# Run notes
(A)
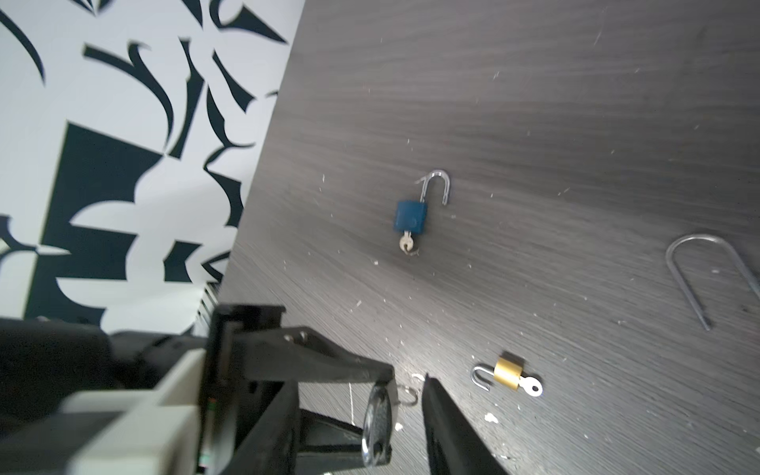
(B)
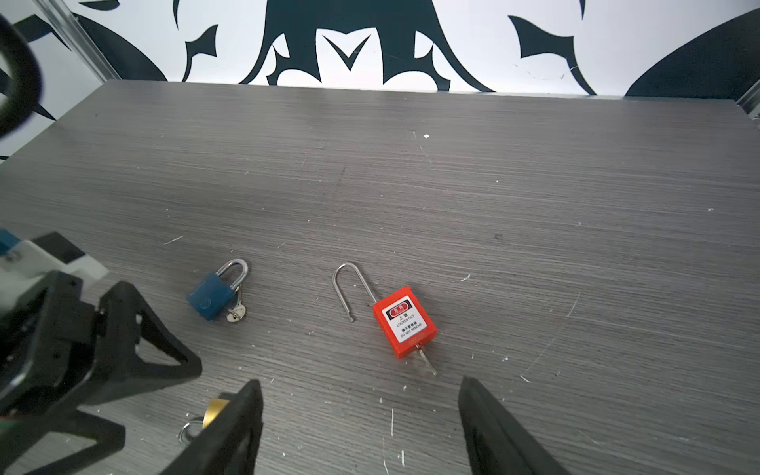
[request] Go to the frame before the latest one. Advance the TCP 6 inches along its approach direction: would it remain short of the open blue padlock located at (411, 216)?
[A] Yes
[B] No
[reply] A
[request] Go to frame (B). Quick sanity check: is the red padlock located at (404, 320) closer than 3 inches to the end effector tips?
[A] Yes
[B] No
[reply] B
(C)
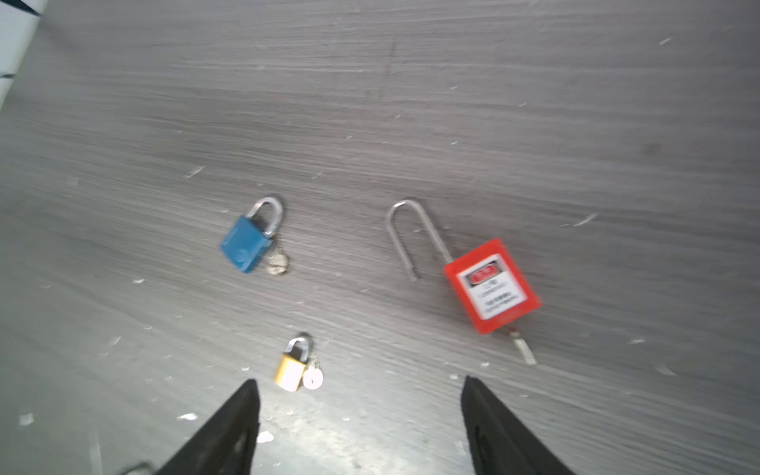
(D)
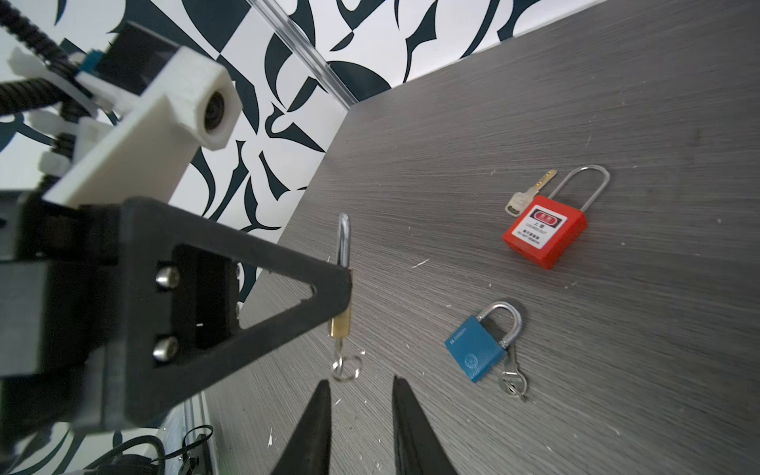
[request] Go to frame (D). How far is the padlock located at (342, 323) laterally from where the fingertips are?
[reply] Left: 0.3 inches
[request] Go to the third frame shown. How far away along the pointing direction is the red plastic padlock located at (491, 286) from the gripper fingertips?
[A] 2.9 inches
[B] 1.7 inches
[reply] A
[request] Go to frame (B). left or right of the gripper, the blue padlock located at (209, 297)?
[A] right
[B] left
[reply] B
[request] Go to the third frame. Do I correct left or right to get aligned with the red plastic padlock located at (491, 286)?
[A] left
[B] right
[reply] B
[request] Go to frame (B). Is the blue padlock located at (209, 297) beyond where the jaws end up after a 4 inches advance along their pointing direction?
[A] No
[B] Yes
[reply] B
